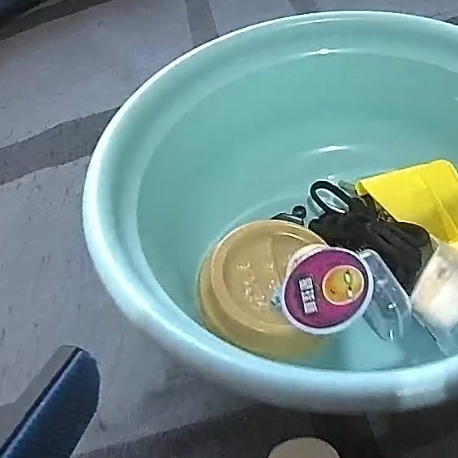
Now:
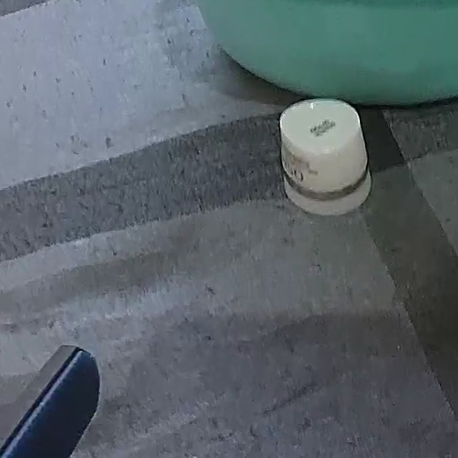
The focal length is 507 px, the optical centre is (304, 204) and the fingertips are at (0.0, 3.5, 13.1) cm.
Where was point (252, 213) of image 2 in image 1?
out of view
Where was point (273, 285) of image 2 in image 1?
out of view
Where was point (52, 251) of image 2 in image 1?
out of view
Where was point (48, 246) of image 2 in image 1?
out of view
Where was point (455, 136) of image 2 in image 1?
[436, 433]
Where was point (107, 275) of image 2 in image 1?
out of view
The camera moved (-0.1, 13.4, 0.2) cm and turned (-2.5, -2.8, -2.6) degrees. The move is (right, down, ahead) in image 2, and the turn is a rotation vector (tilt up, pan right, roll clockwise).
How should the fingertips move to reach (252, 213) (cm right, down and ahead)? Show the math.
Same point in image 1: out of view, so can't triangulate
Depth ≈ 20.6 cm
Right of the camera = (x − centre x) × depth ÷ focal length = (252 − 304) × 20.6 ÷ 507 = -2.1 cm
Down from the camera = (y − centre y) × depth ÷ focal length = (213 − 204) × 20.6 ÷ 507 = 0.4 cm
Offset = (right, down, depth) − fingertips = (-2.1, 0.4, 20.6) − (0.0, 3.5, 13.1) = (-2.1, -3.1, 7.5) cm
Is that point where the fingertips would close? no
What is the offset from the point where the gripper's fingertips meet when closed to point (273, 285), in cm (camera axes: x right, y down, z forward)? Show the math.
Same point in image 1: out of view, so can't triangulate
Depth ≈ 18.3 cm
Right of the camera = (x − centre x) × depth ÷ focal length = (273 − 304) × 18.3 ÷ 507 = -1.1 cm
Down from the camera = (y − centre y) × depth ÷ focal length = (285 − 204) × 18.3 ÷ 507 = 2.9 cm
Offset = (right, down, depth) − fingertips = (-1.1, 2.9, 18.3) − (0.0, 3.5, 13.1) = (-1.1, -0.6, 5.2) cm
Is that point where the fingertips would close? no
